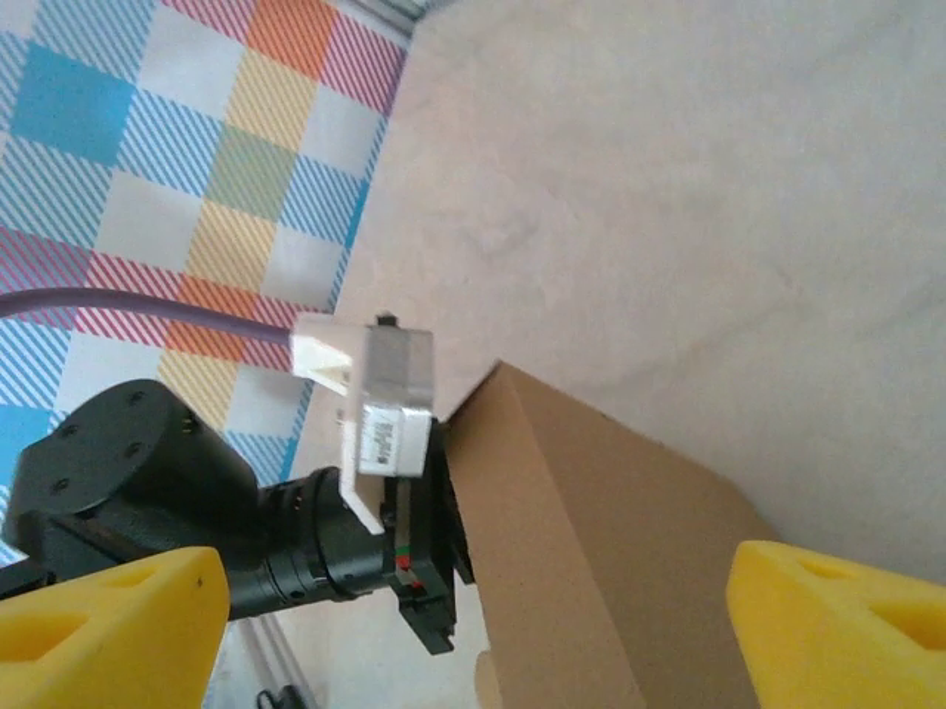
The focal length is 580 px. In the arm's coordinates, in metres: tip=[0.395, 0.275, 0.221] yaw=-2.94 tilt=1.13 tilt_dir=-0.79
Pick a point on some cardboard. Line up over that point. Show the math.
Cardboard: pixel (602, 535)
Going straight down, the gripper lands at: (894, 587)
Error right in the picture: about -0.022 m
Error up in the picture: about 0.012 m
Picture right, in the arm's axes = (cos(yaw), sin(yaw)) = (cos(-2.94), sin(-2.94)) = (-0.980, -0.200)
Picture up, in the arm's axes = (-sin(yaw), cos(yaw)) = (0.200, -0.980)
Move = error right * picture right + error up * picture up = -0.022 * (-0.980, -0.200) + 0.012 * (0.200, -0.980) = (0.024, -0.007) m
New position = tip + move = (0.395, 0.275) + (0.024, -0.007) = (0.419, 0.268) m
Distance to move = sqrt(0.024^2 + (-0.007)^2) = 0.025 m
Lined up to begin with (within 0.02 m)? 0.025 >= 0.02, so no
